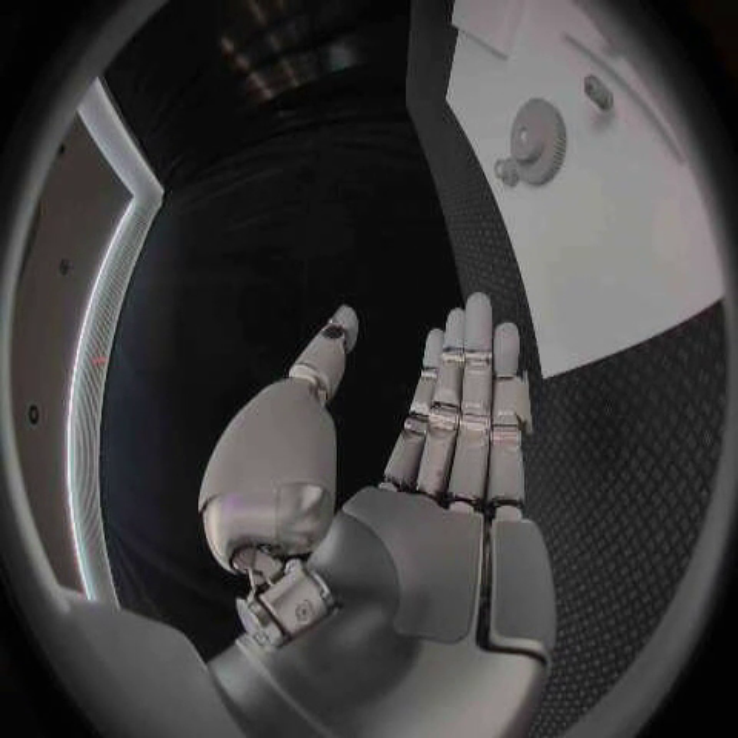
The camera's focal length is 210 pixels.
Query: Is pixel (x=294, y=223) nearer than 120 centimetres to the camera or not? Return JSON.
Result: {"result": true}
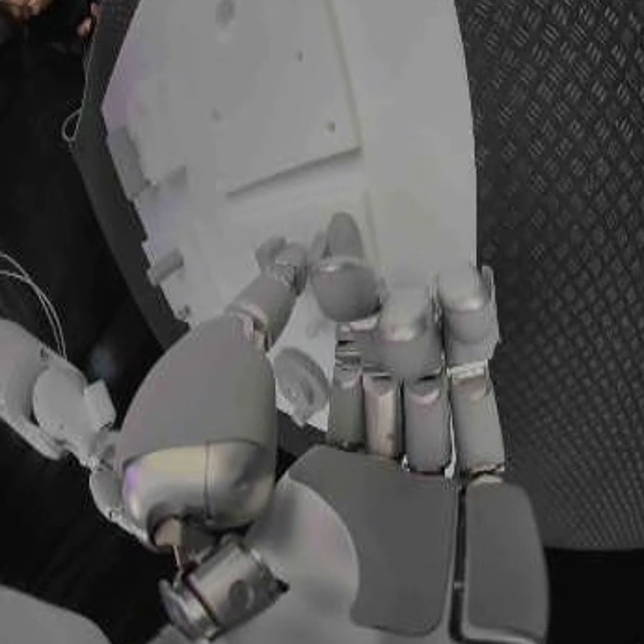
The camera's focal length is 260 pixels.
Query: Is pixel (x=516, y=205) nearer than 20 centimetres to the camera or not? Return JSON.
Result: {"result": true}
